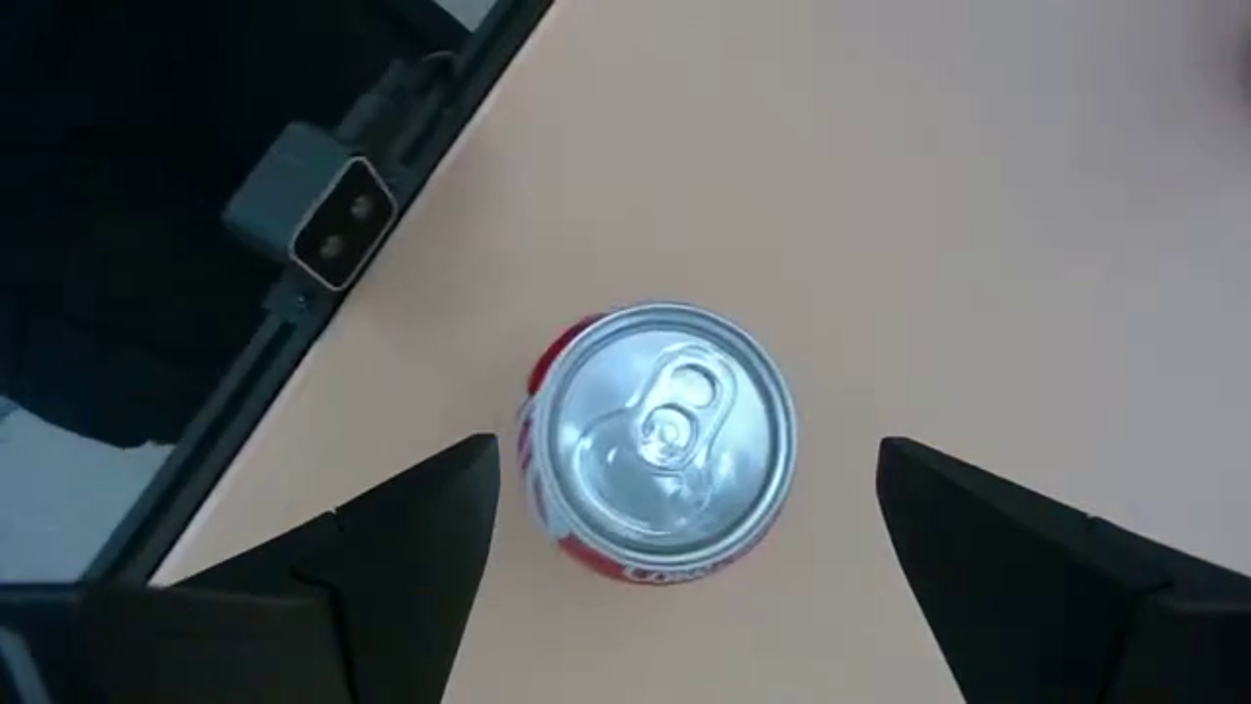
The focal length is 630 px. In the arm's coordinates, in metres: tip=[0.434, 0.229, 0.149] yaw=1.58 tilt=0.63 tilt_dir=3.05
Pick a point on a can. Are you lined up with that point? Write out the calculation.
Can: pixel (657, 411)
Going straight down, the gripper lands at: (678, 470)
Error right in the image ≈ -0.004 m
Error up in the image ≈ 0.012 m
Image right, in the arm's axes = (cos(yaw), sin(yaw)) = (cos(1.58), sin(1.58)) = (-0.009, 1.000)
Image up, in the arm's axes = (-sin(yaw), cos(yaw)) = (-1.000, -0.009)
Move = error right · image right + error up · image up = -0.004 · (-0.009, 1.000) + 0.012 · (-1.000, -0.009) = (-0.012, -0.004) m
Goal = tip + move = (0.434, 0.229) + (-0.012, -0.004) = (0.422, 0.225) m
Length of the move = √((-0.012)² + (-0.004)²) = 0.013 m
Lined up (within 0.02 m)? 0.013 < 0.02, so yes
